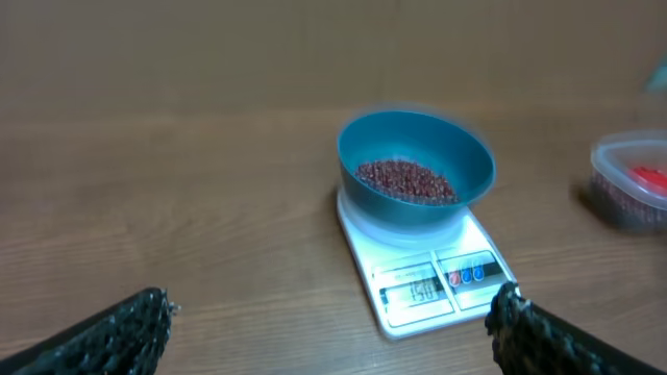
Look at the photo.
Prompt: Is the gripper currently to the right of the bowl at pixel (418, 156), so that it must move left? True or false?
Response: false

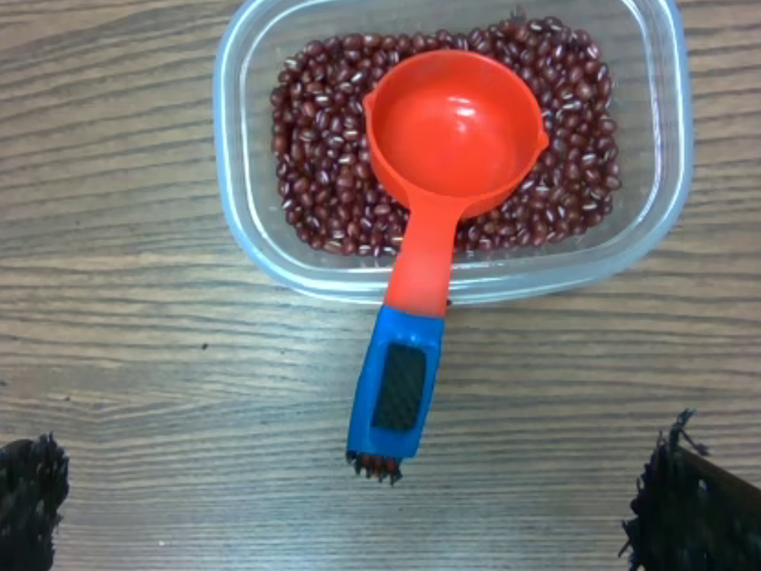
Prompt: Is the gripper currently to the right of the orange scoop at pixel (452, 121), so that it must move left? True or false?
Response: false

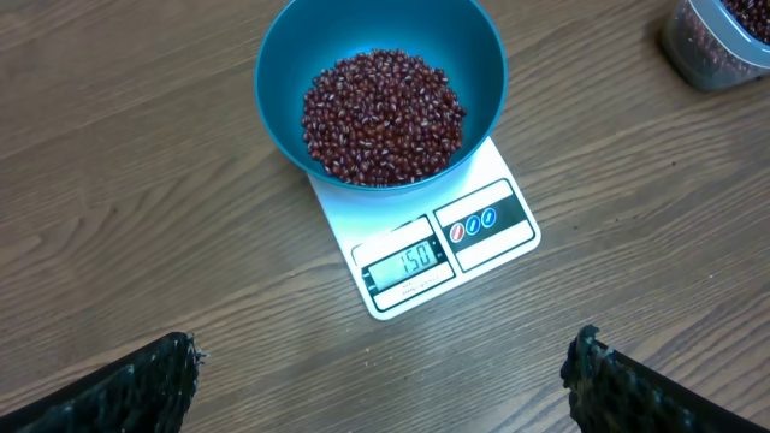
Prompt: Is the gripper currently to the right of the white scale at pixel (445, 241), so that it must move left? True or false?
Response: false

